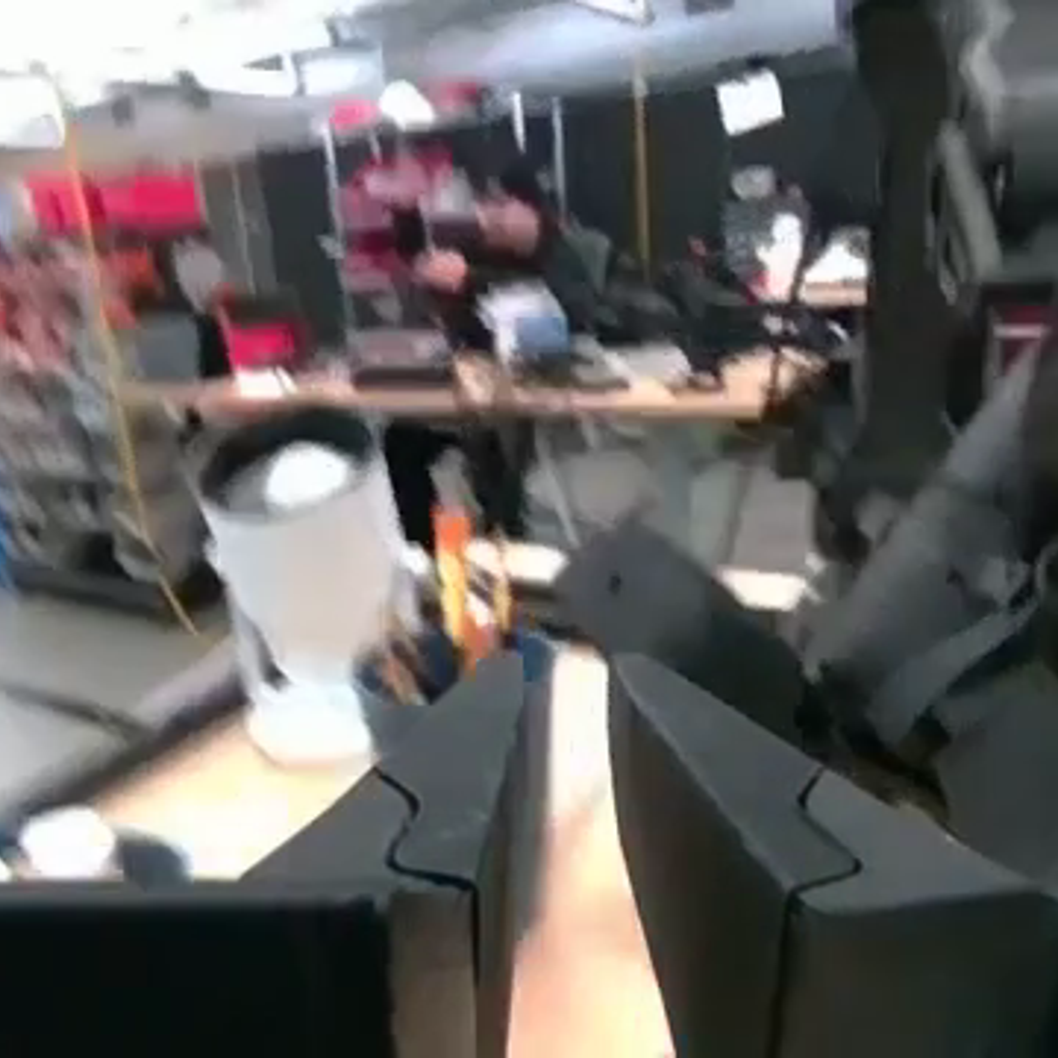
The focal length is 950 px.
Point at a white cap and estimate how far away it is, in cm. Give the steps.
Position in the image: (69, 839)
Opposite edges: (22, 843), (116, 843)
Size in pixels = 116 - 22 = 94 px
Physical size ≈ 3.1 cm
Distance from the camera = focal length × physical size / size in pixels = 950 × 3.1 / 94 = 31.3 cm
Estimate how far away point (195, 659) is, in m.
2.799
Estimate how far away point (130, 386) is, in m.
2.671
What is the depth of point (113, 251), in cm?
271.6
